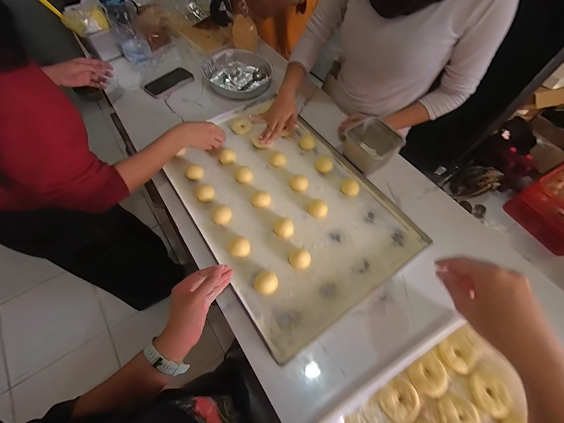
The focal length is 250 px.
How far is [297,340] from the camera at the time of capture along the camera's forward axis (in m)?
0.45

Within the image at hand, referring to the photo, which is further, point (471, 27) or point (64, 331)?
point (64, 331)

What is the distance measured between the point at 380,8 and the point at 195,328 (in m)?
0.71

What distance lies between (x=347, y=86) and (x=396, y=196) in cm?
34.2

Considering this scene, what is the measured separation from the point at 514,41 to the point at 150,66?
1294 mm

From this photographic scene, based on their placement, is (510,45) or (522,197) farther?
(522,197)

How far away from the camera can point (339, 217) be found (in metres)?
0.59

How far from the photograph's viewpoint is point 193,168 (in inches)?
24.00

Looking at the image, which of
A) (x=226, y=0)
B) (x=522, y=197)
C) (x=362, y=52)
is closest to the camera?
(x=362, y=52)

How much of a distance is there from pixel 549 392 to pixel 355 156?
51.1 cm

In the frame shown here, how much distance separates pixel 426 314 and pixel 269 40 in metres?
1.06

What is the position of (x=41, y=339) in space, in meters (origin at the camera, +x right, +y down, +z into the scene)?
(-1.101, 0.584, 1.142)

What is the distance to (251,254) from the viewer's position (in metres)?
0.52

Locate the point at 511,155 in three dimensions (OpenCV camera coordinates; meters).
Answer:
(1.342, -0.329, 1.463)

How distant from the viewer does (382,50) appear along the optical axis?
0.59m

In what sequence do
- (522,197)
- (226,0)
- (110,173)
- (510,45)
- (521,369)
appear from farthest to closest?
(522,197)
(510,45)
(226,0)
(110,173)
(521,369)

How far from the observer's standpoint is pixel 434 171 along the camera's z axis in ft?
4.35

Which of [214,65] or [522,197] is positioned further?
[522,197]

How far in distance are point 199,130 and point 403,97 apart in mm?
531

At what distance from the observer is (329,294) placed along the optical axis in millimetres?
491

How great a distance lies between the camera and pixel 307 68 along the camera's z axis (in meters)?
0.75

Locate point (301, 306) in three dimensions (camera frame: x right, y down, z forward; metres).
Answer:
(0.037, 0.182, 0.479)

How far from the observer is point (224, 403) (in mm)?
421
